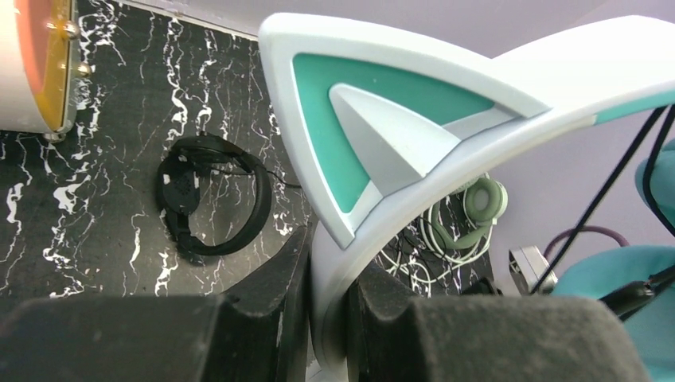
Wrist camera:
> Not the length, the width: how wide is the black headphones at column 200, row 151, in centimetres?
Roughly 16 cm
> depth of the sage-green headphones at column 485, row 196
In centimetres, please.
Roughly 79 cm
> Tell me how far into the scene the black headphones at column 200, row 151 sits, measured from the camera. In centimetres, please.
Roughly 49 cm
